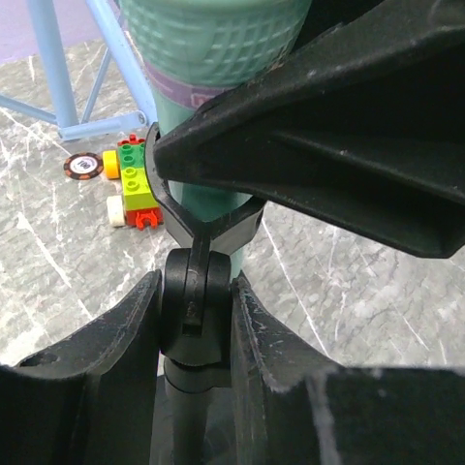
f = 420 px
How far is the multicoloured block toy from the closed-fingertip point along each camera axis (x right, y up, z backward)? Report x, y, z in millimeters, measured from the fingertips. -63, 40, -202
From the gripper camera's point of view, where exactly is the mint-green toy microphone? Please answer with x, y, z in millimeters using the axes x right, y up, z backward. -2, 38, -82
Estimate where the poker chip is relative to the camera in 3D, returning x, y, z in millimeters with axes x right, y up, z backward. -133, 72, -425
